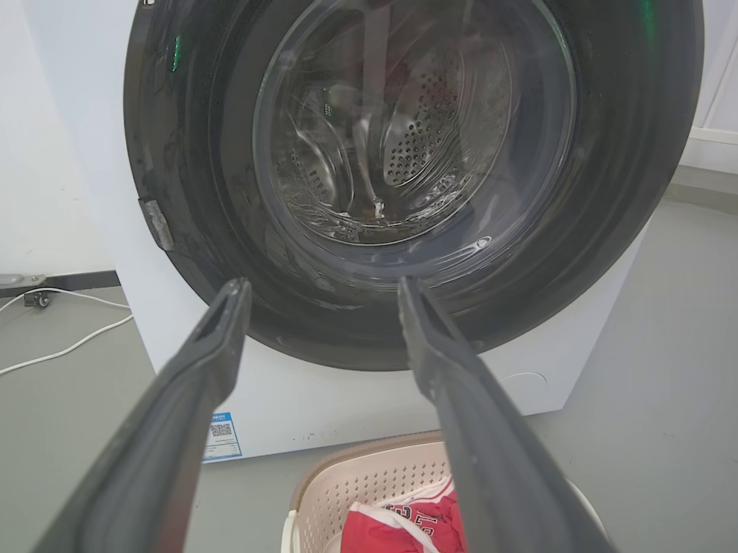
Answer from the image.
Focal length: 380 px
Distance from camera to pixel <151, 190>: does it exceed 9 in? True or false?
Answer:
true
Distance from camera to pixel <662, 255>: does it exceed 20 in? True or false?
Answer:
true
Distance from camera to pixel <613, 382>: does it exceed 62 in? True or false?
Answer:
false
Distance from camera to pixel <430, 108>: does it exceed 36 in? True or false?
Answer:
false
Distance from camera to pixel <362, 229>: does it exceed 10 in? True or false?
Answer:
true
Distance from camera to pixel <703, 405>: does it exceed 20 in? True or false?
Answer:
true
